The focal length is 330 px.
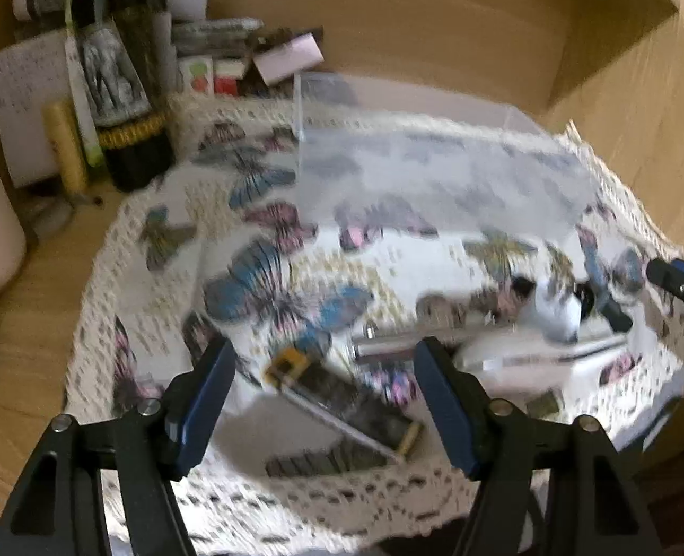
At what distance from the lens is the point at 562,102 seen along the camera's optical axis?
0.41m

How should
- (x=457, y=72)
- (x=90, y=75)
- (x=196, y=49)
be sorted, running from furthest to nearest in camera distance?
(x=457, y=72) > (x=196, y=49) > (x=90, y=75)

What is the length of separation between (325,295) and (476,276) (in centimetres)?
10.8

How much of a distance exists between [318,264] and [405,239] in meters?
0.07

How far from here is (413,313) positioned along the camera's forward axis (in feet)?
0.62

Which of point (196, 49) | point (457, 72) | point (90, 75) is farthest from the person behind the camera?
point (457, 72)

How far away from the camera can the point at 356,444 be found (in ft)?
0.44

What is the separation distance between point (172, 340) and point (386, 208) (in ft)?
0.53

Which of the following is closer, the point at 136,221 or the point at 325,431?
the point at 325,431

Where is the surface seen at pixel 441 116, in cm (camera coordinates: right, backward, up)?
(11.8, -33.3, 18.5)

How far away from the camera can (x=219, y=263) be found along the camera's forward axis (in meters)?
0.19

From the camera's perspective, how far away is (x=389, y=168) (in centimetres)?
19.6

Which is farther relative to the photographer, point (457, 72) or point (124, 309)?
point (457, 72)

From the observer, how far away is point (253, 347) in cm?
16.2

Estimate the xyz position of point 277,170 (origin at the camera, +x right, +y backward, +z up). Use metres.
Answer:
(-0.056, -0.268, 0.093)

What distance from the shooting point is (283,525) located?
103mm

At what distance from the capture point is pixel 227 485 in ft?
0.36

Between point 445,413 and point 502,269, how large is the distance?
177 mm

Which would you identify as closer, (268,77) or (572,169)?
(572,169)

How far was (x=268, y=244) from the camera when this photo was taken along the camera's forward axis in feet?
0.69

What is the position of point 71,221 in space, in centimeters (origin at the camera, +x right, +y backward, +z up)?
(-24.3, -21.6, 4.7)

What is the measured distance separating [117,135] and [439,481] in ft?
1.05

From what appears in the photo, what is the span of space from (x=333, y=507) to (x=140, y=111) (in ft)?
0.96
